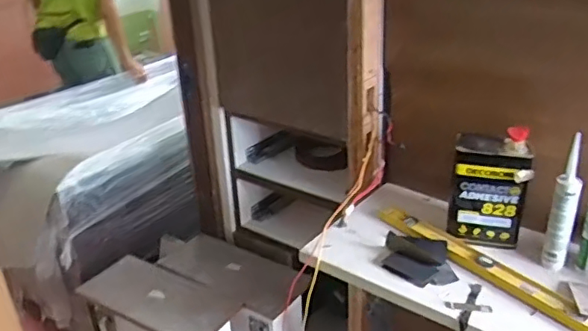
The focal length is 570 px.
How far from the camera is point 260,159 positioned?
196.2 cm

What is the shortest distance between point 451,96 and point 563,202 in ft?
1.737

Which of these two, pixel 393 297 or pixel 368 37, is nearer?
pixel 393 297

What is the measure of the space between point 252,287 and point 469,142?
0.852 m

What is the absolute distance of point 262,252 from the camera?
2.047m

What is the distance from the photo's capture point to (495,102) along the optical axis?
1540 millimetres

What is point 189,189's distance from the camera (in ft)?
7.125

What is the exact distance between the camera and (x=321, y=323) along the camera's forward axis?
2559 mm

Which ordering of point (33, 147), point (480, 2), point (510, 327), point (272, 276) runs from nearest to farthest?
point (510, 327), point (480, 2), point (272, 276), point (33, 147)

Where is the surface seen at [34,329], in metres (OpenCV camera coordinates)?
(-0.955, 0.607, 2.231)

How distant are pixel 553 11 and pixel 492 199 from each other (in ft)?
1.459

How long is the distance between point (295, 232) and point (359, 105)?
63.9 cm

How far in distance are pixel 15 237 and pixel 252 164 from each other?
88.7 cm

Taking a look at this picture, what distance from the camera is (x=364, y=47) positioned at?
4.693 feet

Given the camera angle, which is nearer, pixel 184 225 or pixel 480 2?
pixel 480 2

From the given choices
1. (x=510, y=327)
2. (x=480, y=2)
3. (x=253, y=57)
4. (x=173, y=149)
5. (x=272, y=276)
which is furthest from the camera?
(x=173, y=149)

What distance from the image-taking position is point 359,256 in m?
1.330

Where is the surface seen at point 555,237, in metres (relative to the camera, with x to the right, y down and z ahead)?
(0.612, 0.168, 1.292)

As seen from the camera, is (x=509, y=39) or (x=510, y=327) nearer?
(x=510, y=327)

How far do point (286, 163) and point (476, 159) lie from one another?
2.545 feet

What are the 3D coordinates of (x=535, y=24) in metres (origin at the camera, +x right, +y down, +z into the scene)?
(0.560, -0.328, 1.276)

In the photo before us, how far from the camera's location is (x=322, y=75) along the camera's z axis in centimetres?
156.4

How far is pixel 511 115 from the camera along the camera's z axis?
59.99 inches
